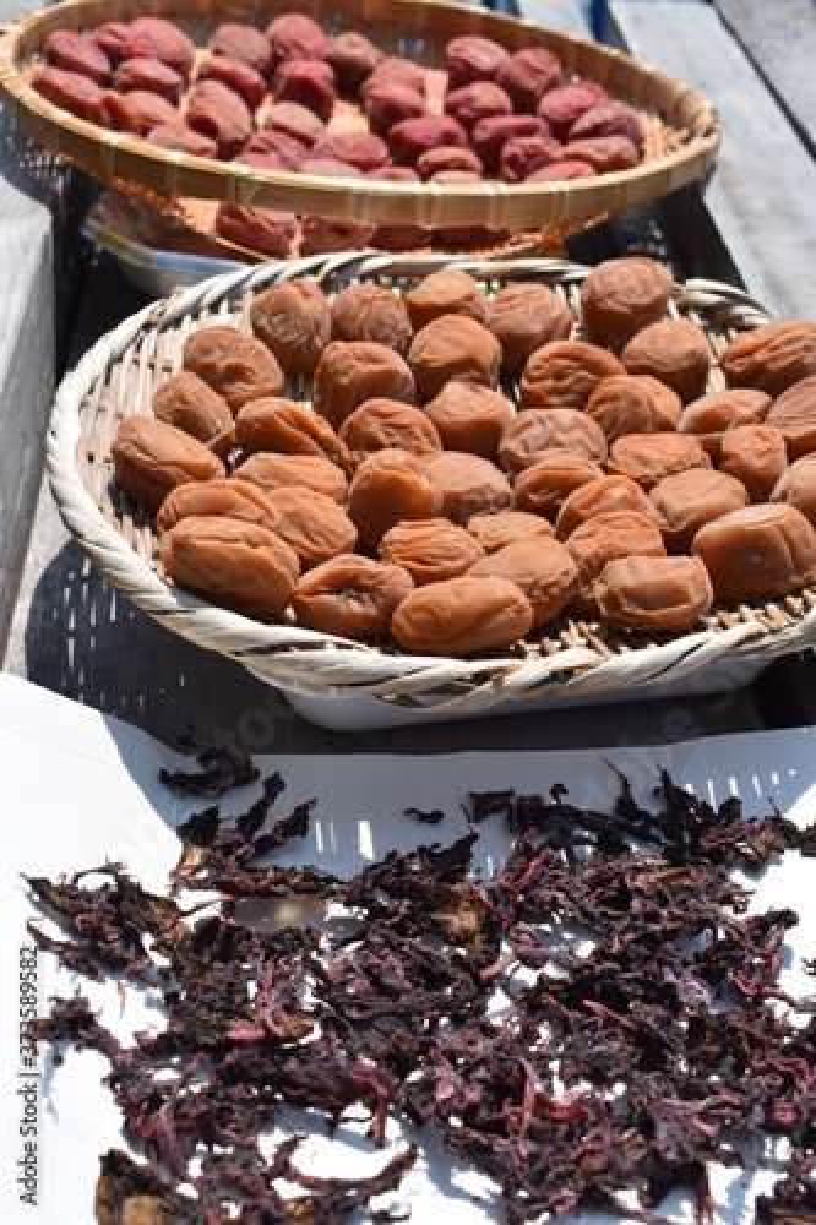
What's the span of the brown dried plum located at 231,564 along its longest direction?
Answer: 3.7 cm.
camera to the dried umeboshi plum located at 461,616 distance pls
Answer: 51.6 cm.
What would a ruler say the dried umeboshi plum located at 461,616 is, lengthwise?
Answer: 3.6 cm.
